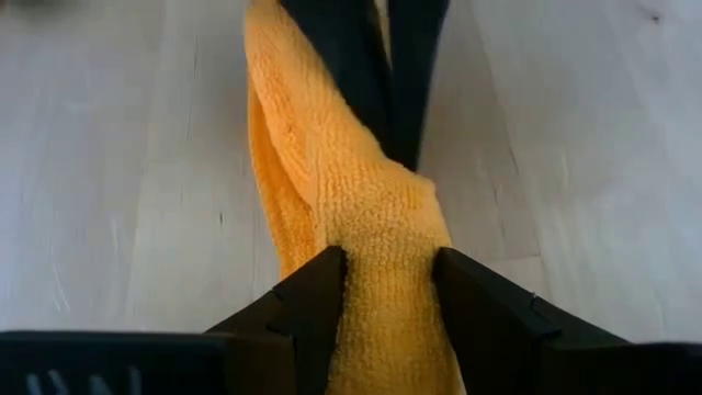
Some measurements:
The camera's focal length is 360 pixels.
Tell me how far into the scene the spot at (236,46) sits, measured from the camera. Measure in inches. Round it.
6 in

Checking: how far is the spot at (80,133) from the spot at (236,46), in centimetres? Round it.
8 cm

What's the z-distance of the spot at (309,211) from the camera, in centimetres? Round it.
12 cm

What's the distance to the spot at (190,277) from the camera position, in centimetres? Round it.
13 cm

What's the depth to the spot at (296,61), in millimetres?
121 mm

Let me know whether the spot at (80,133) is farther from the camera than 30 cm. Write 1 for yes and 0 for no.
0

